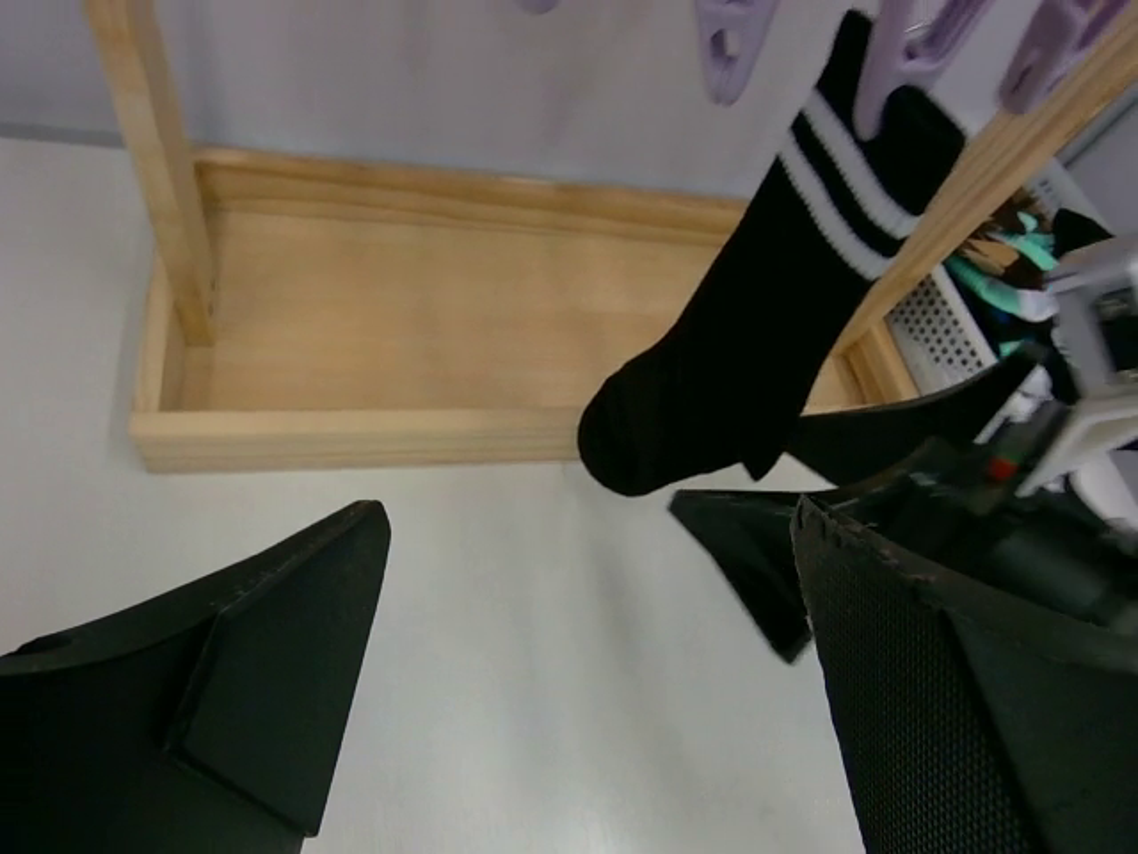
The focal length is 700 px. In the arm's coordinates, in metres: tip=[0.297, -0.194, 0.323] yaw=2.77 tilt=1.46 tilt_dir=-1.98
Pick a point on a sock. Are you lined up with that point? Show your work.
Sock: at (713, 399)
Spot straight below the gripper: (429, 741)
Error right in the image ~ 0.097 m
Error up in the image ~ 0.126 m
Image right, in the arm's axes = (cos(yaw), sin(yaw)) = (cos(2.77), sin(2.77)) = (-0.932, 0.363)
Image up, in the arm's axes = (-sin(yaw), cos(yaw)) = (-0.363, -0.932)
Move = error right * image right + error up * image up = 0.097 * (-0.932, 0.363) + 0.126 * (-0.363, -0.932) = (-0.136, -0.082) m
Goal = tip + move = (0.297, -0.194) + (-0.136, -0.082) = (0.161, -0.276) m
Distance to move = sqrt((-0.136)**2 + (-0.082)**2) = 0.159 m
Lined up (within 0.02 m)? 0.159 >= 0.02, so no
